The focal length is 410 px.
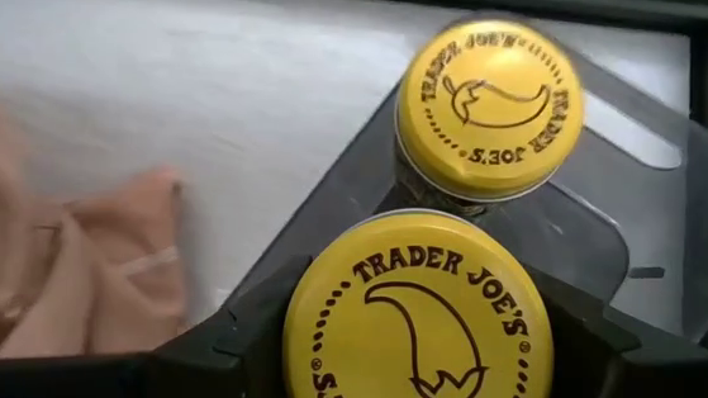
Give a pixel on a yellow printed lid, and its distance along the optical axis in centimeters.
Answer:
(418,342), 7.0 centimeters

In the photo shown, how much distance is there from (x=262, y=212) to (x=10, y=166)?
0.107 m

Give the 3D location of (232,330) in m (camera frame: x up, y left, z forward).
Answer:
(-0.021, 0.019, 0.066)

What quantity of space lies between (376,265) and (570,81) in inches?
2.99

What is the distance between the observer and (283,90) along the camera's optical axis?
0.776 ft

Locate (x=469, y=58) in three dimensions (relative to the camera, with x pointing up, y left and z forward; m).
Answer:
(0.038, -0.031, 0.111)

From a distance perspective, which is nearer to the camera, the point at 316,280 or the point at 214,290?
the point at 316,280

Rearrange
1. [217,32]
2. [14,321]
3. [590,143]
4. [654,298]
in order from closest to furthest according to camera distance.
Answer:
[14,321] → [654,298] → [590,143] → [217,32]

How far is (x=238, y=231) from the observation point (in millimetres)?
221

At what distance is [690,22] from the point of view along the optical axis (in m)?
0.214

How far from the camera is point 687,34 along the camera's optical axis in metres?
0.221

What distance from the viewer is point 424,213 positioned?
75mm

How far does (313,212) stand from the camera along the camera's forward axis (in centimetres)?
21.8

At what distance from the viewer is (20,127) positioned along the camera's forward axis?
244 mm

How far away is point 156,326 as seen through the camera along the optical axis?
19.0 cm

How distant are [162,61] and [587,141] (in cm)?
24.5

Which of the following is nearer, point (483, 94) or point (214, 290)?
point (483, 94)

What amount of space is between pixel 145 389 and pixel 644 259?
23.1cm
